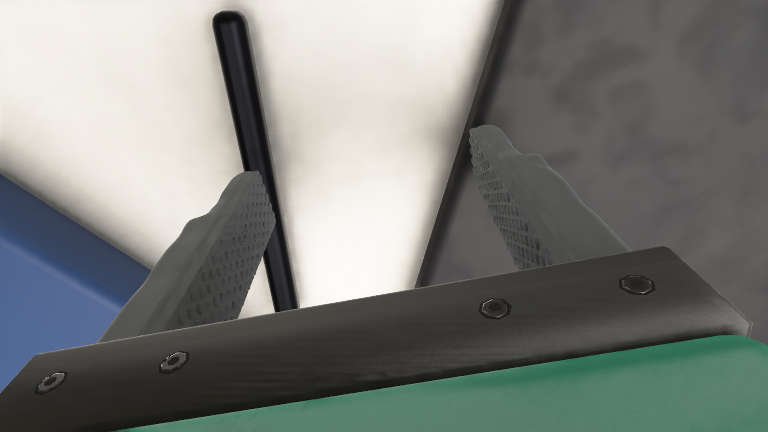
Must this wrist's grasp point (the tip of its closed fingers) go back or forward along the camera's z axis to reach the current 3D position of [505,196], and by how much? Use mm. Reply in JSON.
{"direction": "back", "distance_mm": 58}

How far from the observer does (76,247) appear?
20.7 centimetres

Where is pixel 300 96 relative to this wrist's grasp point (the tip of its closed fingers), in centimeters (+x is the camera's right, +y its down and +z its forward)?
(-3.0, -3.6, 1.4)

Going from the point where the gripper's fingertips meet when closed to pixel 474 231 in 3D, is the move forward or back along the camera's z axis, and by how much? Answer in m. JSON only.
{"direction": "forward", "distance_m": 0.024}

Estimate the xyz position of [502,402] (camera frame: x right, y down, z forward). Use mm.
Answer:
(14, 22, 53)

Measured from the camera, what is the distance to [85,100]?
198 mm

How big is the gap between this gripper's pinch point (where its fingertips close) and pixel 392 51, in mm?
54

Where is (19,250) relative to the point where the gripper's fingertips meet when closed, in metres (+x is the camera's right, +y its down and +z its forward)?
(-0.143, 0.030, 0.003)

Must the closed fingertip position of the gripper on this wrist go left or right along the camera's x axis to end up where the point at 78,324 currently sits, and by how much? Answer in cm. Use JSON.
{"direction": "left", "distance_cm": 12.9}

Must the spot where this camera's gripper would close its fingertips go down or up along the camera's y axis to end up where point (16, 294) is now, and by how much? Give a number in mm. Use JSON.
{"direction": "down", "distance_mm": 49}

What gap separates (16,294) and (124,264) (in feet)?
0.138

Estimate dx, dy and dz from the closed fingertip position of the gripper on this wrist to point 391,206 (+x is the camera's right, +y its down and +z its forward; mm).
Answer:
(10, 11, 39)

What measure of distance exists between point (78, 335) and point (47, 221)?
5.3 centimetres

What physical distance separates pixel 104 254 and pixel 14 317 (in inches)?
1.65

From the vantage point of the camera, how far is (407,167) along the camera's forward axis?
0.215 metres

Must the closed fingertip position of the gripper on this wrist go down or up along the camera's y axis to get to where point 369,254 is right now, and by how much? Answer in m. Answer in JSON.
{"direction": "down", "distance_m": 0.036}

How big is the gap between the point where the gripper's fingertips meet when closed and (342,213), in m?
0.045

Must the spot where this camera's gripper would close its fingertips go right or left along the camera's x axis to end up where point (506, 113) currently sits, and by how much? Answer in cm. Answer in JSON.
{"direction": "right", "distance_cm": 5.5}

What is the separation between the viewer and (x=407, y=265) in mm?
240

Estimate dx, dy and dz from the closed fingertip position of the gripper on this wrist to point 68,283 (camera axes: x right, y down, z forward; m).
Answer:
(-0.128, 0.045, 0.010)
